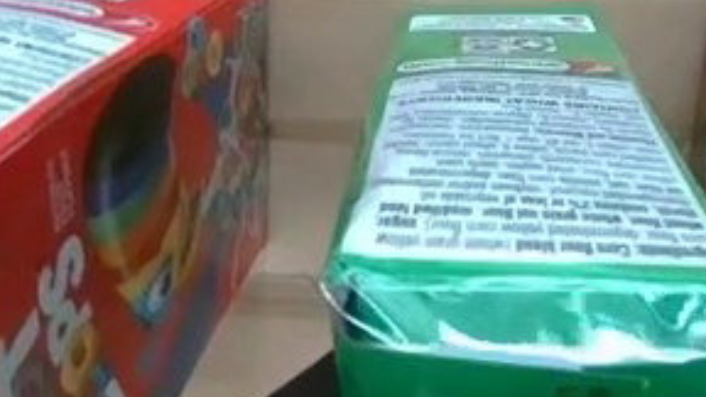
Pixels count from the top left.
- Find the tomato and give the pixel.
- I can't answer that: there isn't a tomato in the photo.
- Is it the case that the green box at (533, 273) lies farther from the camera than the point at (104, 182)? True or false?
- False.
